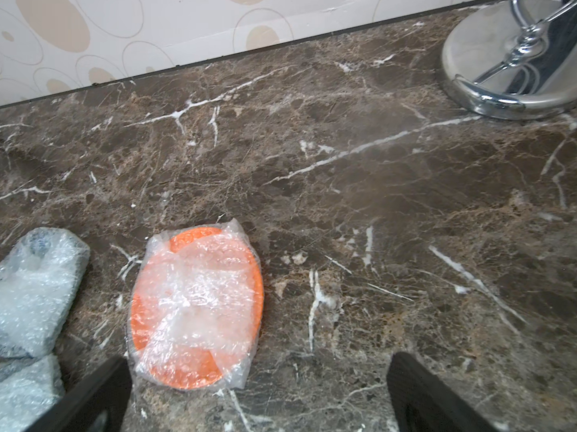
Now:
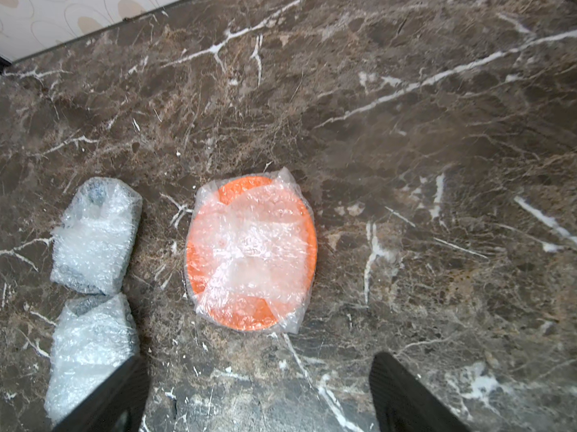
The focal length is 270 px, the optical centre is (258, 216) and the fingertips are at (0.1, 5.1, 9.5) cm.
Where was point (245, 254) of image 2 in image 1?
[192, 303]
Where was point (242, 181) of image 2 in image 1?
[194, 231]
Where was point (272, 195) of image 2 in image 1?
[221, 243]
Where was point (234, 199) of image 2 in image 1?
[184, 248]
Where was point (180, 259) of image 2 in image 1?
[125, 313]
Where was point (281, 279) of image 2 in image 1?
[227, 328]
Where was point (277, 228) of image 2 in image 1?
[224, 275]
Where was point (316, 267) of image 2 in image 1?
[263, 315]
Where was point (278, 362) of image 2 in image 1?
[223, 424]
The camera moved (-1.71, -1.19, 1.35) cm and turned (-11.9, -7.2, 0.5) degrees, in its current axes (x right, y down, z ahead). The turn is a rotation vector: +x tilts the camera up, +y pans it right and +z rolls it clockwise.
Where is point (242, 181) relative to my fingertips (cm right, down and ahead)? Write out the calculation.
In image 1: (194, 231)
Lens distortion: small, but non-square pixels can throw off triangulation
Estimated depth ≈ 29.4 cm
Right of the camera ≈ -1.7 cm
Down from the camera ≈ -3.6 cm
Offset = (right, down, depth) - fingertips = (-1.7, -3.6, 29.4) - (0.1, 5.1, 9.5) = (-1.8, -8.7, 19.9) cm
Between the fingers? no
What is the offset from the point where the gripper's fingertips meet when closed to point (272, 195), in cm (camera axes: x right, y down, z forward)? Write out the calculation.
In image 1: (221, 243)
Lens distortion: small
Corrected for the turn = (221, 243) rotated by (11.9, 7.2, -0.5) degrees = (255, 187)
Parallax in x = 255 - 272 = -17 px
Pixels from centre = 255 - 258 = -3 px
Depth = (focal length * move right - pixels from centre * move ahead) / parallax = (270 * (-1.71) - (-3) * 1.35) / (-17) = (-461.7 - (-4.05)) / (-17) = -457.65 / (-17) = 26.9 cm
Right of the camera = (x - centre x) * depth / focal length = (272 - 258) * 26.9 / 270 = 1.4 cm
Down from the camera = (y - centre y) * depth / focal length = (195 - 216) * 26.9 / 270 = -2.1 cm
Offset = (right, down, depth) - fingertips = (1.4, -2.1, 26.9) - (0.1, 5.1, 9.5) = (1.3, -7.2, 17.4) cm
Between the fingers? no
